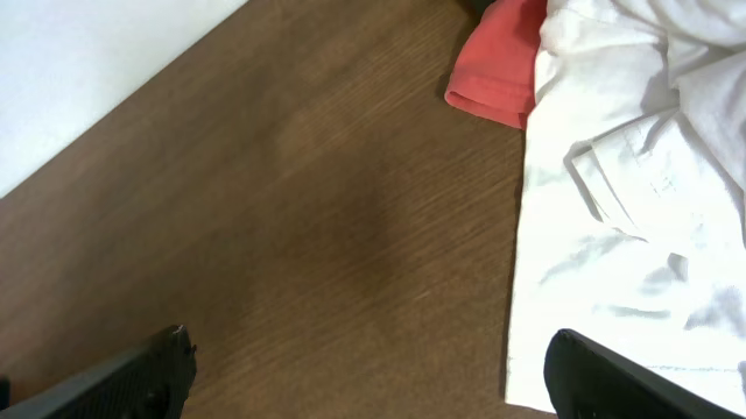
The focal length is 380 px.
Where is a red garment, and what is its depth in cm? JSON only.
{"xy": [495, 70], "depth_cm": 20.3}
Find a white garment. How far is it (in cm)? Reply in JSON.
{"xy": [618, 198], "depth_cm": 16.9}
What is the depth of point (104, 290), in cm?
28.3
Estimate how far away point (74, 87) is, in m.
0.298
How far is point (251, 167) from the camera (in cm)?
25.9
